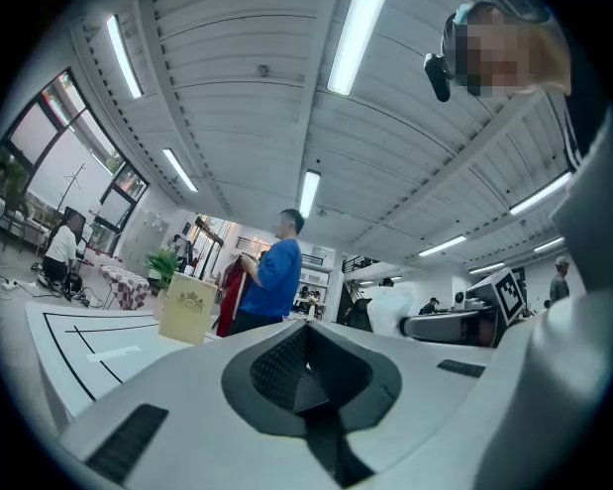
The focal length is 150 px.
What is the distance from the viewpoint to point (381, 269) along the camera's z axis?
4.757 meters

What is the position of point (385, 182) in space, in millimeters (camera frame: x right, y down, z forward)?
(1280, -1011, 2137)

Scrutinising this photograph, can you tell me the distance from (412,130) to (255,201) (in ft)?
11.020

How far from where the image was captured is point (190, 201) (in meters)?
3.902

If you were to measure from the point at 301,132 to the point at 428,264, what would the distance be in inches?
219.41

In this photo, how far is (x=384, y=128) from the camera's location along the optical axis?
1.364m

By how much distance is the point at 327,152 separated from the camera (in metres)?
1.915

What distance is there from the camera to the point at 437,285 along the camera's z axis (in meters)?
4.005

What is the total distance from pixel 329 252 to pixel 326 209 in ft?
5.935

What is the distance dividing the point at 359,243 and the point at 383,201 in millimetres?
1659

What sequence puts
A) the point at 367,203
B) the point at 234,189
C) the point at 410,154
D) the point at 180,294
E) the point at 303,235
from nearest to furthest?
the point at 180,294 < the point at 410,154 < the point at 367,203 < the point at 234,189 < the point at 303,235

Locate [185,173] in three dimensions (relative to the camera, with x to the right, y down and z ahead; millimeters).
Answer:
(-2344, -1367, 2273)

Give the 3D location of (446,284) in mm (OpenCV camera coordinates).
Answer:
(4565, 1329, 3736)

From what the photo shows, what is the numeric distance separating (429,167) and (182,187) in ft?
18.201

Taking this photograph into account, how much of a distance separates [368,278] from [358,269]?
474 millimetres

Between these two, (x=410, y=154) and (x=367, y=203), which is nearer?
(x=410, y=154)

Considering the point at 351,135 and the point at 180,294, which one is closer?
the point at 180,294

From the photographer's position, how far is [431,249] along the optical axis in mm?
2775

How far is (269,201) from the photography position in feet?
11.110

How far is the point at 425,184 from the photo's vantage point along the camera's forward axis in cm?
187.9

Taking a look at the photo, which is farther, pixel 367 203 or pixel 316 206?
pixel 316 206

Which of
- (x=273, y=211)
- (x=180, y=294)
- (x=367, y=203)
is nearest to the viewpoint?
(x=180, y=294)

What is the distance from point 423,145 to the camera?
4.477 feet
